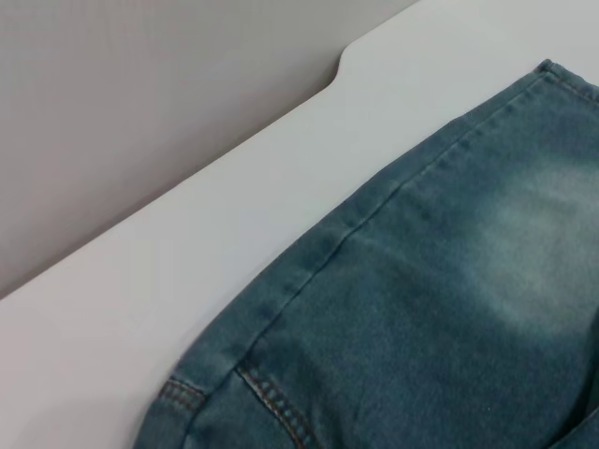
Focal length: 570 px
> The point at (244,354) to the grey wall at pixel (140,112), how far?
about 15.3 cm
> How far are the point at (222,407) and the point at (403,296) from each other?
about 12.3 cm
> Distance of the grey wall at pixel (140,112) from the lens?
about 33.7 cm
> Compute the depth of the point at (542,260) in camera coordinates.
about 36.6 cm
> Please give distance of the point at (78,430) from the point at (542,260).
about 28.6 cm
